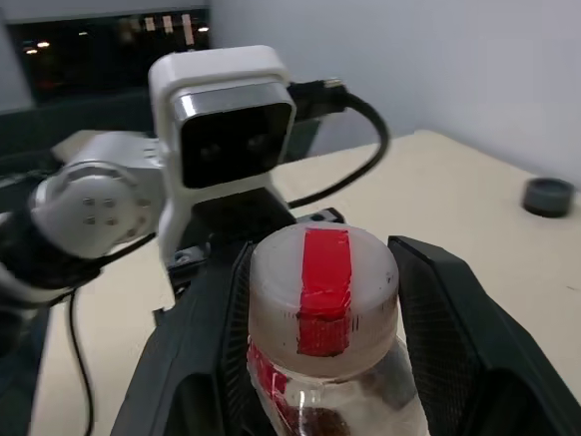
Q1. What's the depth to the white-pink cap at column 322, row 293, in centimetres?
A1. I'd say 8 cm.

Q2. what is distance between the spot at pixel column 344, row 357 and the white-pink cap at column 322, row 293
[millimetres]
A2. They're about 16 mm apart.

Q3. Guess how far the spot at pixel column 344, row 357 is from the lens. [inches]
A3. Roughly 3 in.

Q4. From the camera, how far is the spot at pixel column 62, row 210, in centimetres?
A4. The depth is 22 cm.

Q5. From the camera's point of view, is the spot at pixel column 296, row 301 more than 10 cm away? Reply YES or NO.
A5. NO

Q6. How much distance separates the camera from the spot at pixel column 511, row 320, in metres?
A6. 0.07 m.

